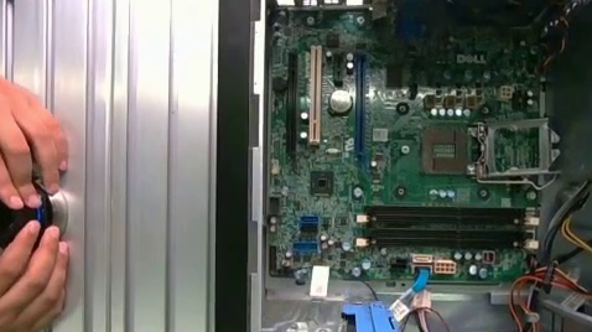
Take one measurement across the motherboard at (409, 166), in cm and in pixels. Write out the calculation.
True size ≈ 22.0 cm
Edges: (407, 279), (412, 35)
Apparent size = √((412 - 407)² + (279 - 35)²) = 244 px
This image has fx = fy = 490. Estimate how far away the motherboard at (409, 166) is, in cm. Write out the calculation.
Distance from the camera = focal length × true size / apparent size = 490 × 22.0 / 244 = 44.2 cm
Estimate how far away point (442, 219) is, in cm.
43.9
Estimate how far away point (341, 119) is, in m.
0.443
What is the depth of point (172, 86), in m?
0.461
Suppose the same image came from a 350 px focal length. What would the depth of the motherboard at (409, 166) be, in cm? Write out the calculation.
Distance from the camera = focal length × true size / apparent size = 350 × 22.0 / 244 = 31.6 cm
